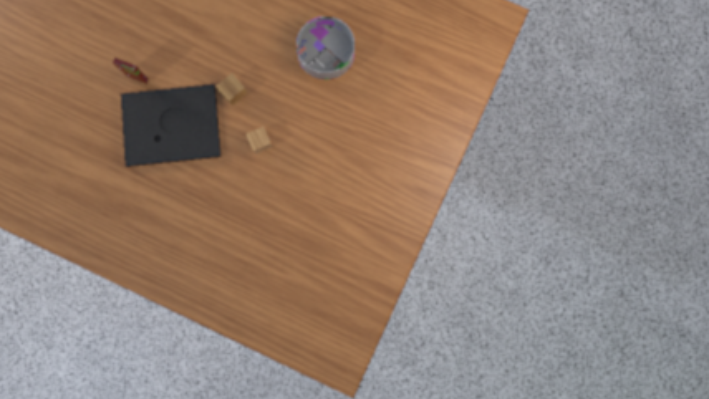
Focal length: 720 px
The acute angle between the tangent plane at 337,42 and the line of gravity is 89°.
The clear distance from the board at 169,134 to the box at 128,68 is 1 centimeter.
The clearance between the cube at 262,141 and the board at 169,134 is 4 centimeters.
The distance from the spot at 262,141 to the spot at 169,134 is 13 centimeters.
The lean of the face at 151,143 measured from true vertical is 86°.
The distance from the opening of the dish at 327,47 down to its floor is 3 centimeters.
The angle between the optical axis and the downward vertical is 7°.
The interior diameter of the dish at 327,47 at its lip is 8 centimeters.
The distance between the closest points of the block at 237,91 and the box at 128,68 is 10 centimeters.
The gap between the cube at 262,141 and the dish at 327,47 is 10 centimeters.
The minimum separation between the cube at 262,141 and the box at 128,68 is 16 centimeters.
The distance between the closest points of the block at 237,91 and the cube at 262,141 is 5 centimeters.
